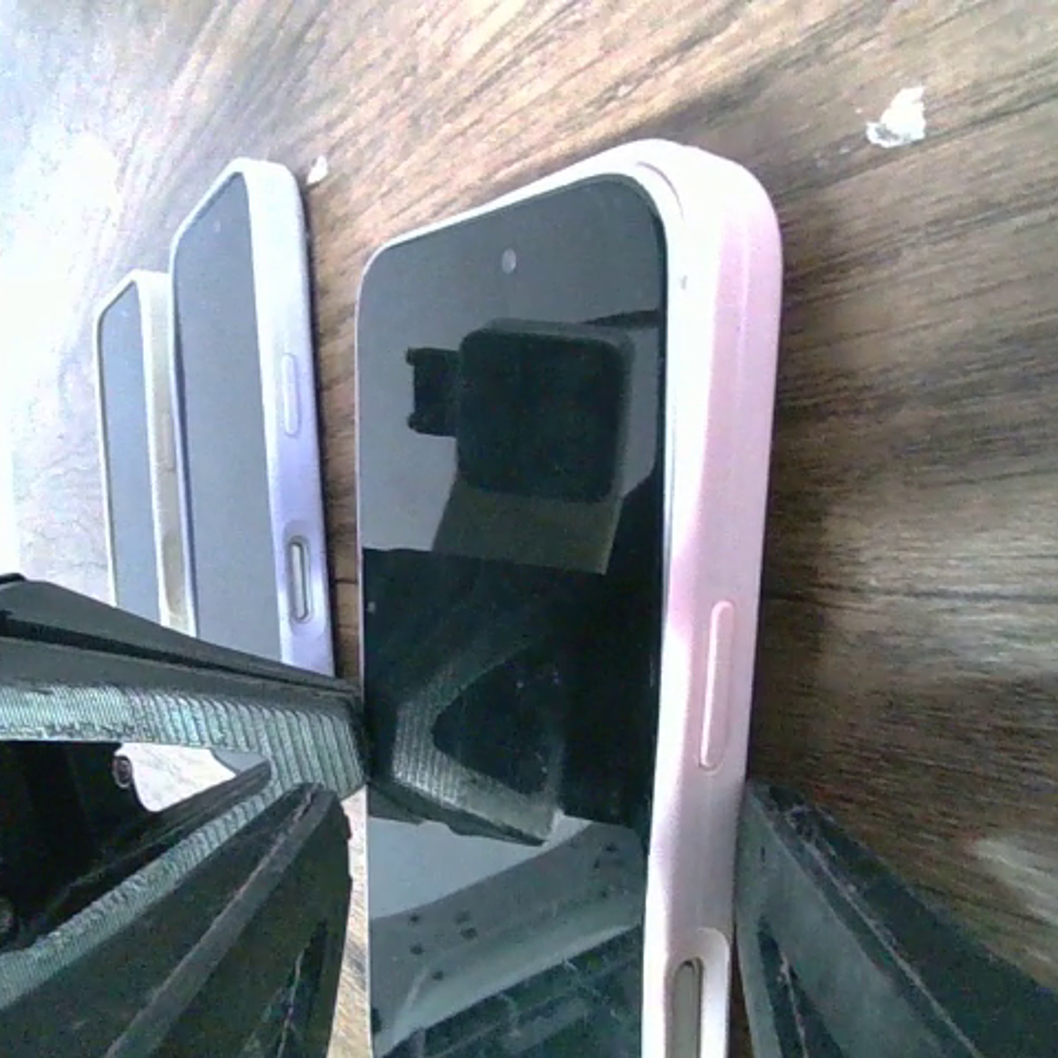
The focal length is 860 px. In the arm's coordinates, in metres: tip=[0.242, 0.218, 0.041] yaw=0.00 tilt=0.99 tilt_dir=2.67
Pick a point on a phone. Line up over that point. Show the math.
Phone: pixel (567, 340)
Spot straight below the gripper: (587, 825)
Offset right in the image ≈ -0.002 m
Offset up in the image ≈ 0.056 m
Image right, in the arm's axes = (cos(yaw), sin(yaw)) = (cos(0.00), sin(0.00)) = (1.000, 0.000)
Image up, in the arm's axes = (-sin(yaw), cos(yaw)) = (0.000, 1.000)
Move = offset right × image right + offset up × image up = -0.002 × (1.000, 0.000) + 0.056 × (0.000, 1.000) = (-0.002, 0.056) m
New position = tip + move = (0.242, 0.218) + (-0.002, 0.056) = (0.240, 0.274) m
Distance to move = √((-0.002)² + 0.056²) = 0.056 m
Lined up already (within 0.02 m)? 0.056 ≥ 0.02, so no
